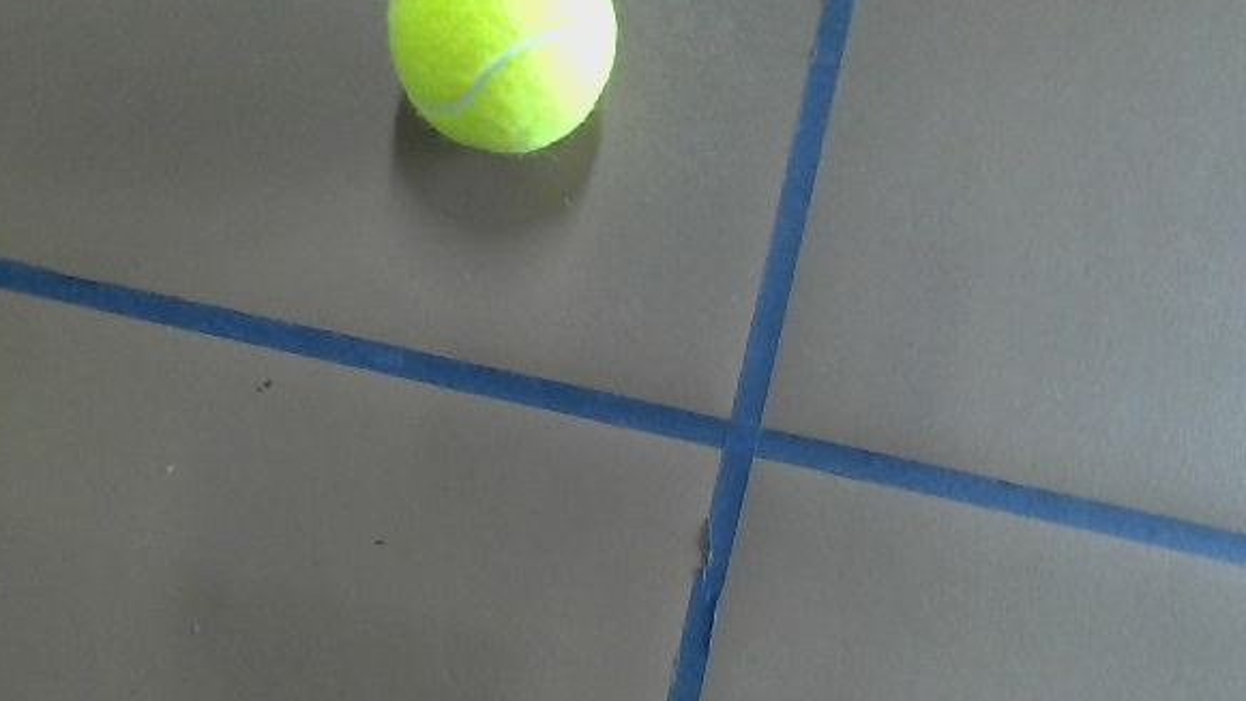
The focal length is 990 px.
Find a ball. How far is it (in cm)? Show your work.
Pixel: (505, 63)
Opposite edges: (397, 68), (610, 68)
Apparent span = 610 − 397 = 213 px
True span ≈ 6.2 cm
Depth = focal length × true span / apparent span = 990 × 6.2 / 213 = 28.8 cm
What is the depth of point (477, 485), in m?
0.33
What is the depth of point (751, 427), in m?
0.33
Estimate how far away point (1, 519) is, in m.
0.33
